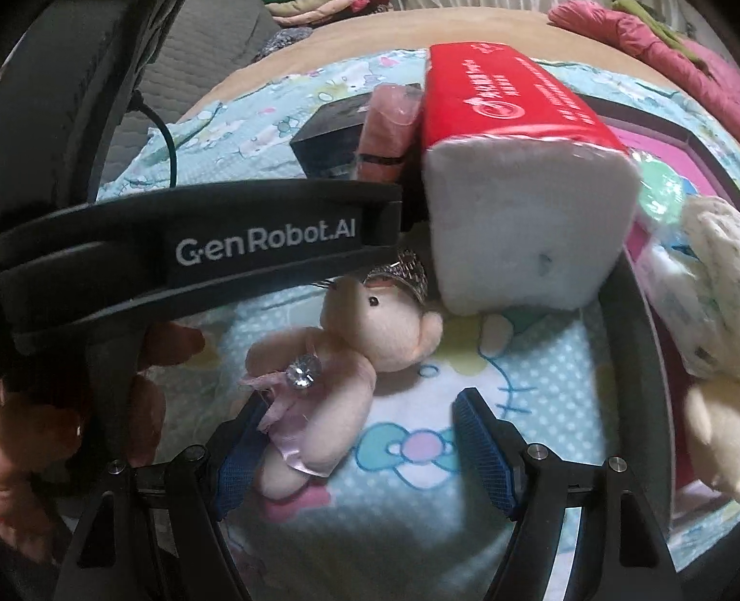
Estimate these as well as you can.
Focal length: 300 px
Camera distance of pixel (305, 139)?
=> 14.6 cm
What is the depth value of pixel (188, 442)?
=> 12.7 cm
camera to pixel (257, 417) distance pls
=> 9.5 cm
